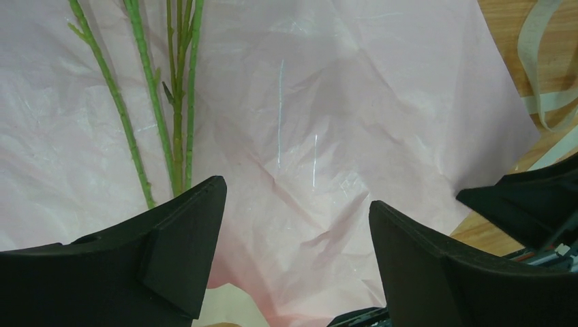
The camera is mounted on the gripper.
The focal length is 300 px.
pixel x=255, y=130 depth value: 26 cm.
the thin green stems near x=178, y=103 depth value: 23 cm.
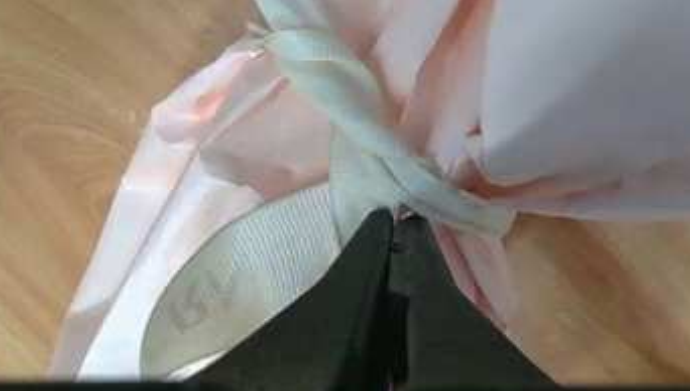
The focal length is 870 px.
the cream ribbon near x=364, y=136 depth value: 16 cm.
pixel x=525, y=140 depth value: 15 cm.
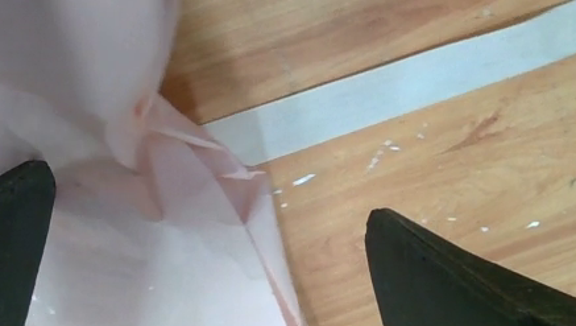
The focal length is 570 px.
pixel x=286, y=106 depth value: 20 cm.
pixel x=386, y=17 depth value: 20 cm.
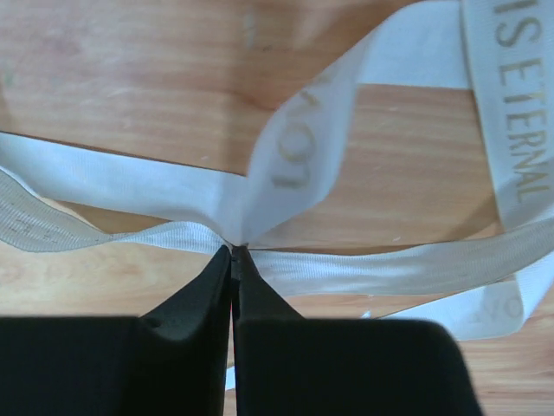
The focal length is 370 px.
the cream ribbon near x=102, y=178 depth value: 12 cm.
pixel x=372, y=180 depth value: 14 cm.
